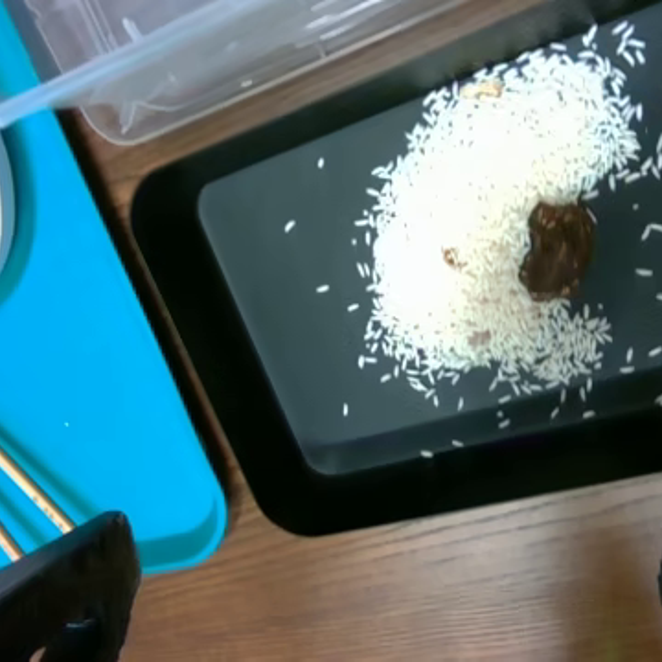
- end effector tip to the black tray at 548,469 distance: 20.6 centimetres.
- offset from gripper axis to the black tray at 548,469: Right: 7.2 centimetres, down: 10.8 centimetres.
